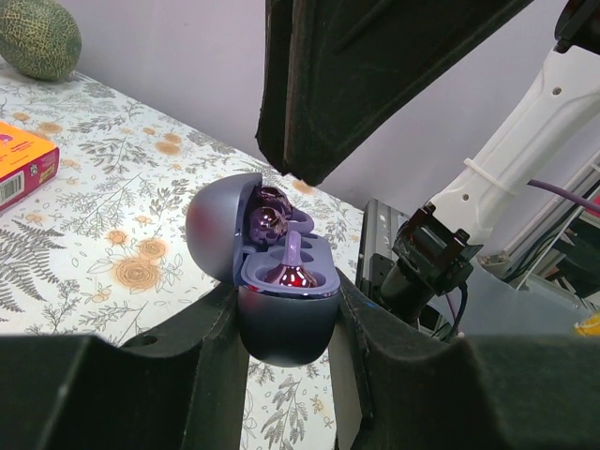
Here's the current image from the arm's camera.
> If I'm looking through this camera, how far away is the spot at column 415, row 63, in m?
0.100 m
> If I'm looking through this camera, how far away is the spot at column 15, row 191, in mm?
370 mm
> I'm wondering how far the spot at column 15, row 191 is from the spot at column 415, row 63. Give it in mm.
416 mm
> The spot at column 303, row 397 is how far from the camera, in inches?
13.2 in
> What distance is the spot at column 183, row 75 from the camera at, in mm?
685 mm
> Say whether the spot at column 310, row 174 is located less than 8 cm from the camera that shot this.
no
